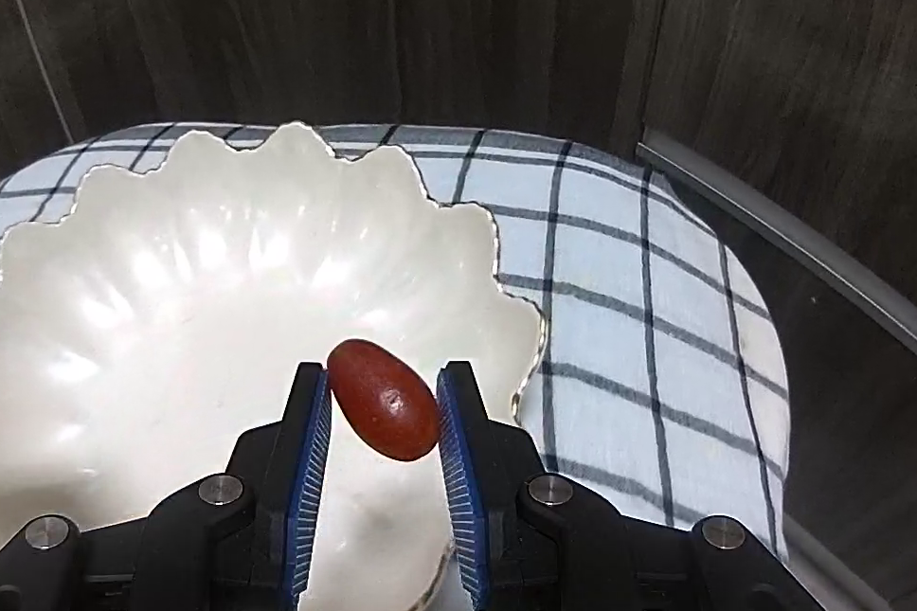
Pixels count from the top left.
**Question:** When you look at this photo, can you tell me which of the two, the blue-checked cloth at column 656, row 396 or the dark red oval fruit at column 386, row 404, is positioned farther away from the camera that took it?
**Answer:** the blue-checked cloth

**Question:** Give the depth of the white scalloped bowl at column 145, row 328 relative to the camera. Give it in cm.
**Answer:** 31 cm

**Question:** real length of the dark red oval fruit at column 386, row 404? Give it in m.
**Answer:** 0.03 m

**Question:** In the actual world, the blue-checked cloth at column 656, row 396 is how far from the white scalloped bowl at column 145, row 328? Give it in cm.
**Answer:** 28 cm

